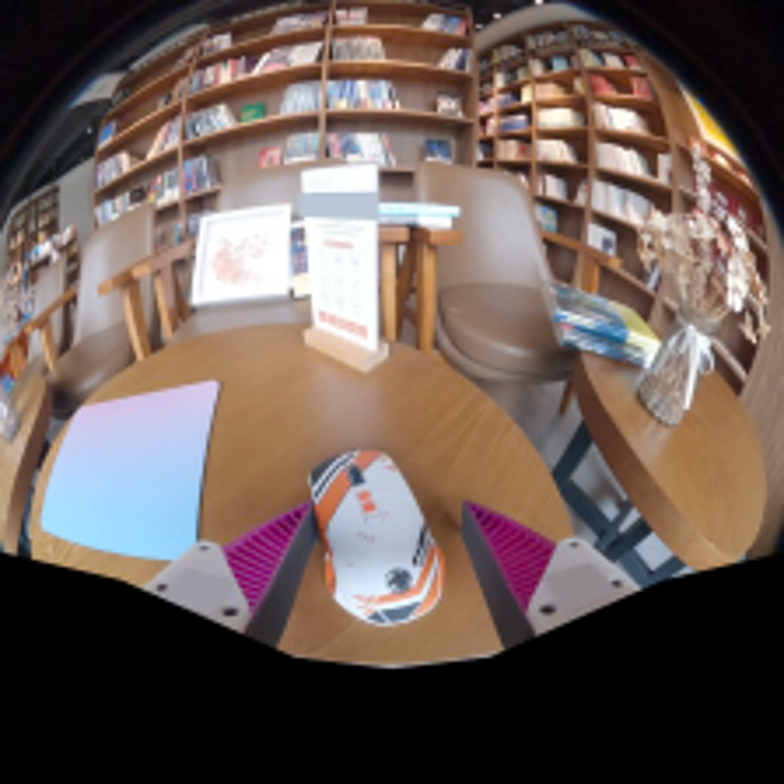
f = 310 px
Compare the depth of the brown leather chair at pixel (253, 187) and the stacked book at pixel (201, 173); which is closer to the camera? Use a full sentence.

Of the stacked book at pixel (201, 173) and the brown leather chair at pixel (253, 187), the one nearer the lens is the brown leather chair.

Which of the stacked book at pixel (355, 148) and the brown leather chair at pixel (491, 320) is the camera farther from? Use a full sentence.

Of the two, the stacked book at pixel (355, 148) and the brown leather chair at pixel (491, 320), the farther is the stacked book.

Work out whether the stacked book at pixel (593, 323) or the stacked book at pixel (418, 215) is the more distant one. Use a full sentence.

Between the stacked book at pixel (593, 323) and the stacked book at pixel (418, 215), the greater distance from the camera belongs to the stacked book at pixel (418, 215).

